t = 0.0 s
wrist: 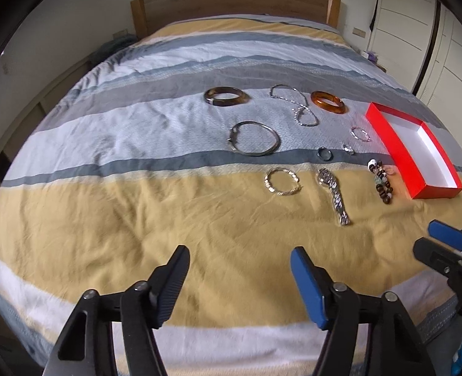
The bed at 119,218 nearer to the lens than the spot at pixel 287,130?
yes
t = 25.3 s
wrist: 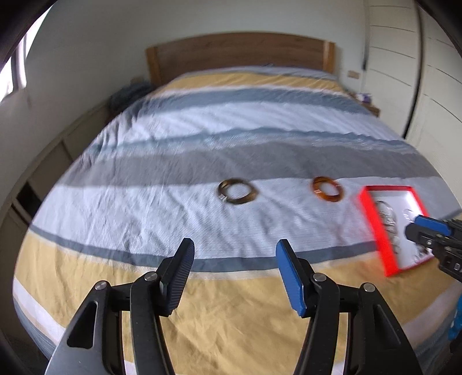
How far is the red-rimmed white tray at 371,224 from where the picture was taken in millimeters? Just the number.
285
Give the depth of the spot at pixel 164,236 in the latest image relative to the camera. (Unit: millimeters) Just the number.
309
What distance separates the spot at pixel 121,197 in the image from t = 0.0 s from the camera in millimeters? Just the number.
206
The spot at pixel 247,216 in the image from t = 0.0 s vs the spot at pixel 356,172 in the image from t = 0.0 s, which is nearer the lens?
spot at pixel 247,216 in the image from t = 0.0 s
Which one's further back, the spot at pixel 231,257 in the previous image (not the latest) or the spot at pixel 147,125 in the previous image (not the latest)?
spot at pixel 147,125 in the previous image (not the latest)
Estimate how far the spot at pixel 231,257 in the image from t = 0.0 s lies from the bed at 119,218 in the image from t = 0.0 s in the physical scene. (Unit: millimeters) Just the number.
136
